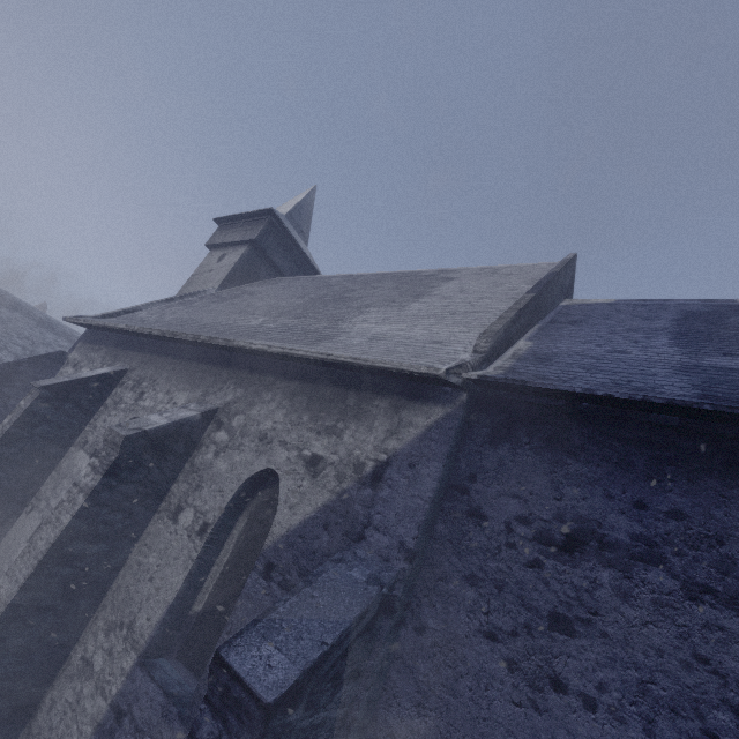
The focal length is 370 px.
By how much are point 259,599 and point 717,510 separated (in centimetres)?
471

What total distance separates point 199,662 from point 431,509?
360cm

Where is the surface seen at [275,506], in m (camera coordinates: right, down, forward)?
(-1.37, 1.99, 5.39)

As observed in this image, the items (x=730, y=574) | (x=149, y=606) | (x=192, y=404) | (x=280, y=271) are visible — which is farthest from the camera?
(x=280, y=271)

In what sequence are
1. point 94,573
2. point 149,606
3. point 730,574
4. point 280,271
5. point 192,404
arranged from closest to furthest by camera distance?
point 730,574
point 149,606
point 94,573
point 192,404
point 280,271

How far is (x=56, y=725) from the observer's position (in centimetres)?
472

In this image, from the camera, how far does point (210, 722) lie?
8.93 ft

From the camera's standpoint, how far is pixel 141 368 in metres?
8.98

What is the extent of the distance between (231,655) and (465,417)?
10.8 feet

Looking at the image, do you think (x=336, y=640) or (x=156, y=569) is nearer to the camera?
(x=336, y=640)

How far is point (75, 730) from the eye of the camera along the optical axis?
14.9ft

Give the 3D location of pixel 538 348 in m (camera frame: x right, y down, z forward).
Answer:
(2.60, -0.33, 5.68)

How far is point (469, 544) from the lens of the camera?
396 centimetres

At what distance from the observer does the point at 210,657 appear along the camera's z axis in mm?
4250

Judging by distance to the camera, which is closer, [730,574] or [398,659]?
[730,574]

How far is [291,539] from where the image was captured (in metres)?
4.58

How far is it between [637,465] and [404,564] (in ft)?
8.27

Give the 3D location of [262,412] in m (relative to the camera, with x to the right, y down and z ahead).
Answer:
(-1.76, 0.71, 6.09)

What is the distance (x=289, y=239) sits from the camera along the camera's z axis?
1755 centimetres

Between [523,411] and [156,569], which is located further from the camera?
[156,569]

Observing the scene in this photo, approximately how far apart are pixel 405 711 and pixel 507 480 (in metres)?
2.40

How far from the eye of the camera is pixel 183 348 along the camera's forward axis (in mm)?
8562

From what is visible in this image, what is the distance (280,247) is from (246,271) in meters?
2.02
